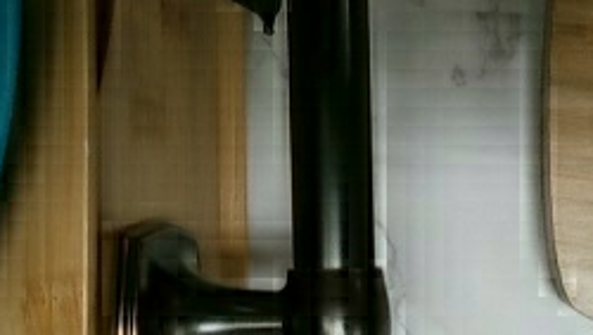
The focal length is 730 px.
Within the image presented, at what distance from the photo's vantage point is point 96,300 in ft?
0.507

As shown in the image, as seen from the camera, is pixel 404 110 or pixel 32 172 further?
pixel 404 110

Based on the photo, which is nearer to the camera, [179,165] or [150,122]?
[150,122]

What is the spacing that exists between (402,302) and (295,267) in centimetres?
9.2

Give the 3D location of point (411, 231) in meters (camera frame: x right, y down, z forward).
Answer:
(0.042, 0.023, 0.266)

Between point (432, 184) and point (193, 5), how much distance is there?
0.105 metres

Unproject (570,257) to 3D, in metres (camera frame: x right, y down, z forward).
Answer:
(0.090, 0.029, 0.238)

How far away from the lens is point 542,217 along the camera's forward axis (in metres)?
0.257

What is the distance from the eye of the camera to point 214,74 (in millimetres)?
251

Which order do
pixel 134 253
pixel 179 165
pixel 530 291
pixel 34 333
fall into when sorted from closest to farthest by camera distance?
pixel 34 333, pixel 134 253, pixel 179 165, pixel 530 291

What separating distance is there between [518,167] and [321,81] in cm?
10.7

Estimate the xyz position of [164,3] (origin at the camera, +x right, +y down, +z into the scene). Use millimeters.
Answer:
(-37, -46, 209)

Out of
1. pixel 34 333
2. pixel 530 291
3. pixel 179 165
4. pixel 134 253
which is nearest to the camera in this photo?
pixel 34 333

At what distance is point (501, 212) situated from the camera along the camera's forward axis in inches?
10.24

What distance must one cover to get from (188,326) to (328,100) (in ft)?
0.216

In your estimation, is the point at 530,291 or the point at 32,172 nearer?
the point at 32,172

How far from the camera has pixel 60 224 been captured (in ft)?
0.495

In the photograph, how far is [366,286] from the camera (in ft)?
0.591

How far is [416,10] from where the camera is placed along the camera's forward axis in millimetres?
271

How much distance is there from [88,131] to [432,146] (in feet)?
0.481

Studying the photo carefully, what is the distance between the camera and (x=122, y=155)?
17.5 centimetres

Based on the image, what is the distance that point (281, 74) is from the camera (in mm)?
275

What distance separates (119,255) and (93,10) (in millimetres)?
56
